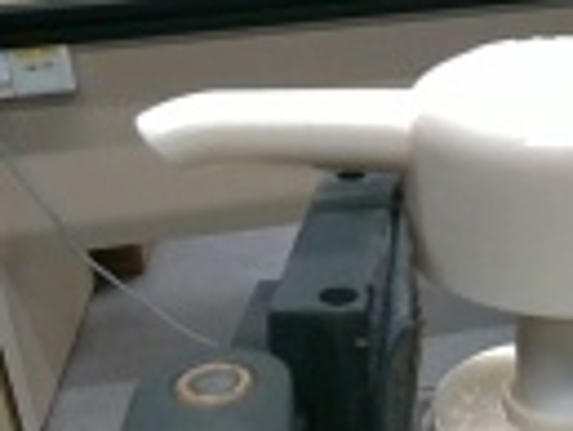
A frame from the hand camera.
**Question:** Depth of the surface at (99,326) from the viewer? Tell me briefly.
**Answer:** The camera is 2060 millimetres from the surface at (99,326).

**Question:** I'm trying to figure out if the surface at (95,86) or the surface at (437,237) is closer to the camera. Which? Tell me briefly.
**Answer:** The surface at (437,237) is closer to the camera.

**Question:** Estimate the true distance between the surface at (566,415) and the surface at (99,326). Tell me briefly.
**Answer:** approx 2023 millimetres

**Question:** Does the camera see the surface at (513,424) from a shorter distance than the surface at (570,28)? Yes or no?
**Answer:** Yes

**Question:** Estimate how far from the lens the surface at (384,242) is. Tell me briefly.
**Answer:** Maybe 85 millimetres.

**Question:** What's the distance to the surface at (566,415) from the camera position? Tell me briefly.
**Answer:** Around 84 millimetres.

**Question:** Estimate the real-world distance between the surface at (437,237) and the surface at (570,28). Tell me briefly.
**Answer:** Roughly 1465 millimetres in a straight line.

